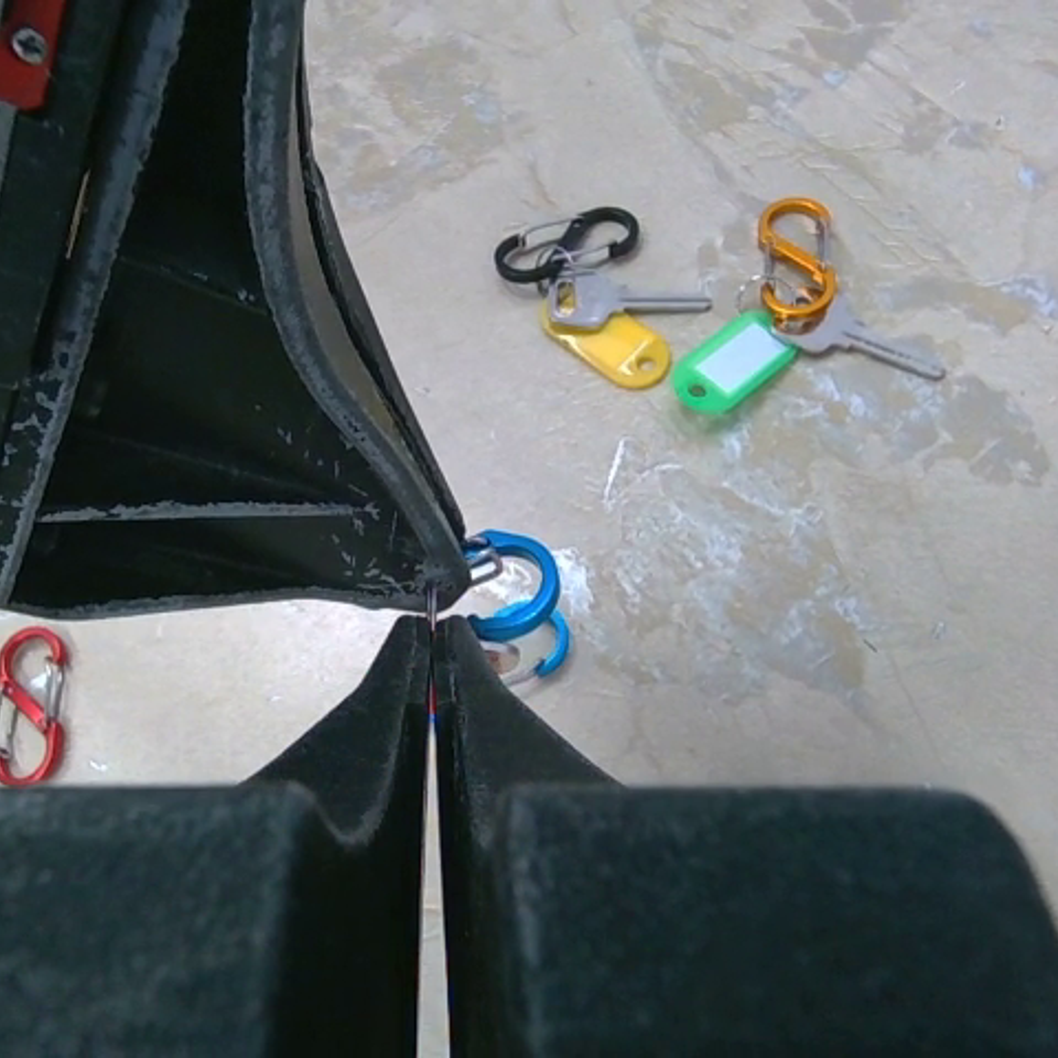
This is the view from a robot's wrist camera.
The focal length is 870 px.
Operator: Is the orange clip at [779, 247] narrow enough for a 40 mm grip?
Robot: yes
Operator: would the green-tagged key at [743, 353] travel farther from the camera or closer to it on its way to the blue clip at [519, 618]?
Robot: closer
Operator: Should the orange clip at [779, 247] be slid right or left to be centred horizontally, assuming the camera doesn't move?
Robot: left
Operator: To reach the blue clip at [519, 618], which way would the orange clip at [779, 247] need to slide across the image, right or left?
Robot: left
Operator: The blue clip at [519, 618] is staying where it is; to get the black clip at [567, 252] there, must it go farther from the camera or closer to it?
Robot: closer
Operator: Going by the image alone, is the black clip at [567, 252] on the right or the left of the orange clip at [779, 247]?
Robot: left
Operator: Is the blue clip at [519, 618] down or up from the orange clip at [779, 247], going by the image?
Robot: down
